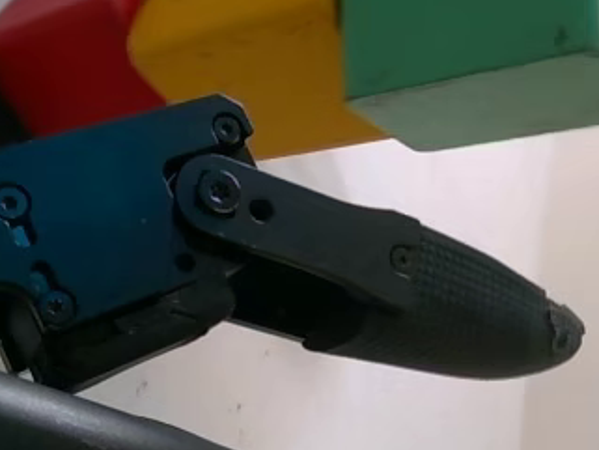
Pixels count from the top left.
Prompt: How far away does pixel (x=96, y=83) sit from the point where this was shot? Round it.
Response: 19 centimetres

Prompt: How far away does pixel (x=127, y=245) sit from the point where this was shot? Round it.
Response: 9 centimetres

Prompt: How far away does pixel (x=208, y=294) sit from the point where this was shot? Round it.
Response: 9 centimetres

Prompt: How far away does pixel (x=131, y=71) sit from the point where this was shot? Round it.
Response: 18 centimetres

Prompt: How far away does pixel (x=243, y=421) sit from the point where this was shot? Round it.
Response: 29 centimetres

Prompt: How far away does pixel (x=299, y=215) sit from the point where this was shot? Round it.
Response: 10 centimetres

